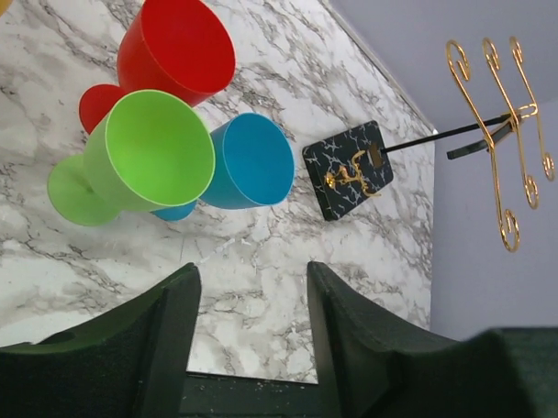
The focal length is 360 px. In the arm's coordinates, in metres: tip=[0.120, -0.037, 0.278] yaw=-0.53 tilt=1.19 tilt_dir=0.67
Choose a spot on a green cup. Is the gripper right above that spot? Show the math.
Green cup: at (148, 159)
Going straight down, the gripper lands at: (72, 279)
Gap right in the picture ≈ 0.028 m
Gap up in the picture ≈ 0.102 m
Picture right, in the arm's axes = (cos(yaw), sin(yaw)) = (cos(-0.53), sin(-0.53)) = (0.863, -0.506)
Picture up, in the arm's axes = (-sin(yaw), cos(yaw)) = (0.506, 0.863)
Move = gap right * picture right + gap up * picture up = 0.028 * (0.863, -0.506) + 0.102 * (0.506, 0.863) = (0.076, 0.074) m
Goal = tip + move = (0.120, -0.037) + (0.076, 0.074) = (0.196, 0.037) m
Length of the move = sqrt(0.076^2 + 0.074^2) = 0.106 m
Lined up (within 0.02 m)? 0.106 >= 0.02, so no
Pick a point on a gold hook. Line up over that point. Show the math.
Gold hook: at (508, 226)
Going straight down, the gripper lands at: (72, 279)
Gap right in the picture ≈ 0.387 m
Gap up in the picture ≈ 0.058 m
Picture right, in the arm's axes = (cos(yaw), sin(yaw)) = (cos(-0.53), sin(-0.53)) = (0.863, -0.506)
Picture up, in the arm's axes = (-sin(yaw), cos(yaw)) = (0.506, 0.863)
Move = gap right * picture right + gap up * picture up = 0.387 * (0.863, -0.506) + 0.058 * (0.506, 0.863) = (0.363, -0.146) m
Goal = tip + move = (0.120, -0.037) + (0.363, -0.146) = (0.483, -0.183) m
Length of the move = sqrt(0.363^2 + (-0.146)^2) = 0.391 m
Already lined up (within 0.02 m)? 0.391 >= 0.02, so no
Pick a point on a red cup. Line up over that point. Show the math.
Red cup: at (176, 50)
Going straight down, the gripper lands at: (72, 279)
Gap right in the picture ≈ 0.037 m
Gap up in the picture ≈ 0.198 m
Picture right, in the arm's axes = (cos(yaw), sin(yaw)) = (cos(-0.53), sin(-0.53)) = (0.863, -0.506)
Picture up, in the arm's axes = (-sin(yaw), cos(yaw)) = (0.506, 0.863)
Move = gap right * picture right + gap up * picture up = 0.037 * (0.863, -0.506) + 0.198 * (0.506, 0.863) = (0.132, 0.152) m
Goal = tip + move = (0.120, -0.037) + (0.132, 0.152) = (0.252, 0.115) m
Length of the move = sqrt(0.132^2 + 0.152^2) = 0.201 m
Already lined up (within 0.02 m)? 0.201 >= 0.02, so no
